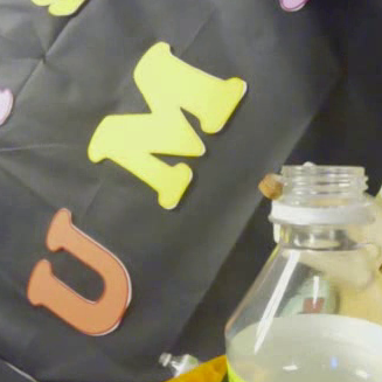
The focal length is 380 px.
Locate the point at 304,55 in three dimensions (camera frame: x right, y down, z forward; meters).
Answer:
(0.227, -0.344, 0.751)

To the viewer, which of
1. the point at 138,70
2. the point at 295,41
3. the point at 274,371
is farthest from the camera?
the point at 138,70

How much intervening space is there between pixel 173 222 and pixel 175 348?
367 millimetres

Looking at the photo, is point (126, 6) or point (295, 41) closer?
point (295, 41)

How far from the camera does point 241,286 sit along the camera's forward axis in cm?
82.7

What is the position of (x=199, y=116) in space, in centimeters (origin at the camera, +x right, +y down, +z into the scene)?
(1.2, -19.1, 83.8)

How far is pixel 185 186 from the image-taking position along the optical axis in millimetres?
855

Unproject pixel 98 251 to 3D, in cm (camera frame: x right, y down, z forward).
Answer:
(-24.3, 16.8, 92.8)

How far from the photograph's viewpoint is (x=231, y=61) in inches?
31.80

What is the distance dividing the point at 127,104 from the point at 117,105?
30 millimetres

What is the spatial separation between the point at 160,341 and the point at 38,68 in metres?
0.901

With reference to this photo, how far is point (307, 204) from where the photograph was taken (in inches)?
4.08

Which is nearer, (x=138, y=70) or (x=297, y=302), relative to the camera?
(x=297, y=302)

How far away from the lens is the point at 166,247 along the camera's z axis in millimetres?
874

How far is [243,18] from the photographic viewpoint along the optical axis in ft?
2.590

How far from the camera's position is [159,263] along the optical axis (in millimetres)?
881

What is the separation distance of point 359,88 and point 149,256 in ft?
2.132

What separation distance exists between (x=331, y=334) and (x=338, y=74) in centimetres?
77.7

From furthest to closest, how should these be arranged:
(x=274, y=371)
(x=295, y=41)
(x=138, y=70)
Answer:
(x=138, y=70) → (x=295, y=41) → (x=274, y=371)

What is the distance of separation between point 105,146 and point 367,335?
883mm

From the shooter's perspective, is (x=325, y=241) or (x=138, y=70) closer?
(x=325, y=241)

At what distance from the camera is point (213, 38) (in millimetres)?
819

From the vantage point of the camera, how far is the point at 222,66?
0.816 metres
